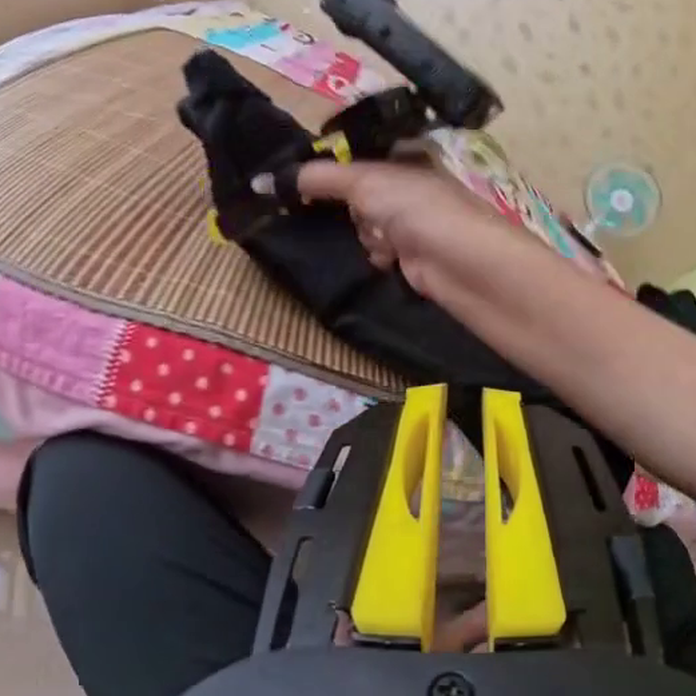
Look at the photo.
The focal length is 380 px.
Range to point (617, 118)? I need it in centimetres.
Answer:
134.3 cm
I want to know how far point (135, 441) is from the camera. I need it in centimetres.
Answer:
25.4 cm
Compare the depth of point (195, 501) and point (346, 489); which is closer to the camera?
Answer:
point (346, 489)
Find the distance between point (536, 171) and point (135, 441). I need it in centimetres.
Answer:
194.1 cm
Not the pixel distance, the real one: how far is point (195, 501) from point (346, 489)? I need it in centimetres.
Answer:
20.3 cm
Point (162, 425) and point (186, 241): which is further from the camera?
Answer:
point (186, 241)
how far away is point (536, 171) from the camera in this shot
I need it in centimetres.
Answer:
161.0 cm
